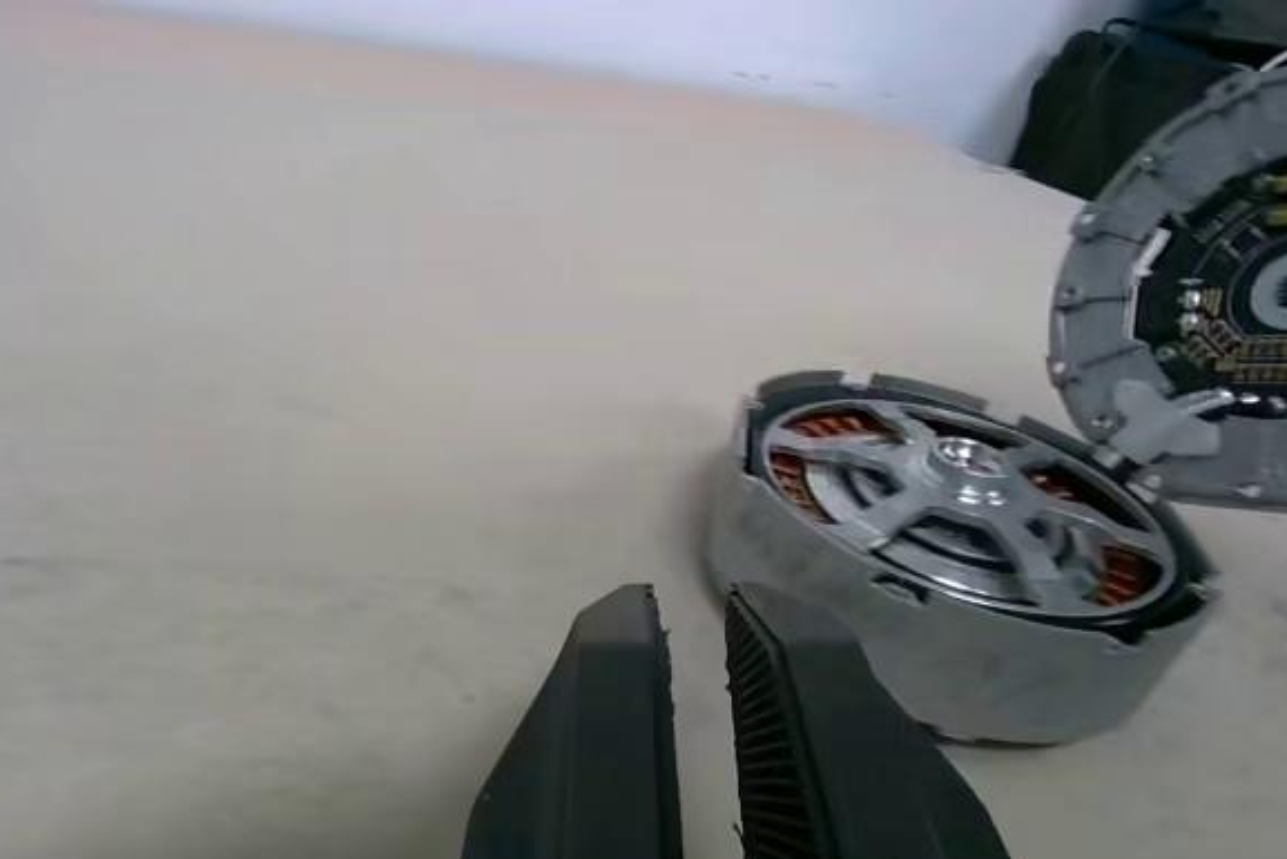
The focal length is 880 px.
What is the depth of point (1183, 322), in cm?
16.7
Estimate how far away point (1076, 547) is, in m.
0.16
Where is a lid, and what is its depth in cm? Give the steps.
Position in the image: (1189, 329)
Opposite edges: (1189, 110), (1189, 498)
Size in the image = 498 - 110 = 388 px
True size: about 7.2 cm
Depth = focal length * true size / size in the image = 880 * 7.2 / 388 = 16.3 cm
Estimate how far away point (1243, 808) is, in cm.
14.6
